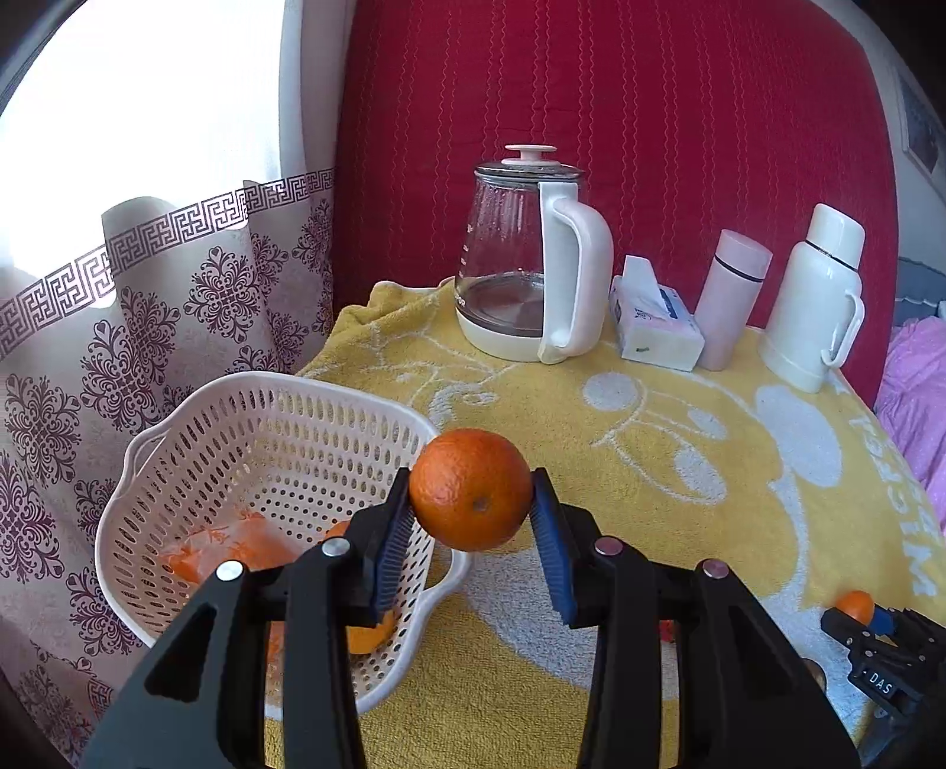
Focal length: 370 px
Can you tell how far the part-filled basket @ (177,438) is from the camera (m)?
Its depth is about 0.157 m.
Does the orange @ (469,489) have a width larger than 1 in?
Yes
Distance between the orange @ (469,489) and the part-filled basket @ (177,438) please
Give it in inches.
Around 7.0 in.
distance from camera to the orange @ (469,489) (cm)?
About 9.5 cm from the camera.
